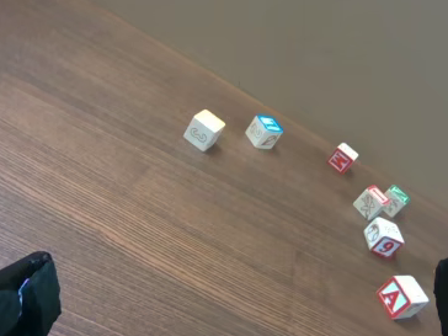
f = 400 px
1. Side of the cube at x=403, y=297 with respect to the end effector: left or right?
Going by the photo, right.
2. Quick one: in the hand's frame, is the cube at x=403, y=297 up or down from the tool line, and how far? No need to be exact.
Shift 0.24 m down.
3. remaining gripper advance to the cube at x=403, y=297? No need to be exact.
Approx. 0.20 m.
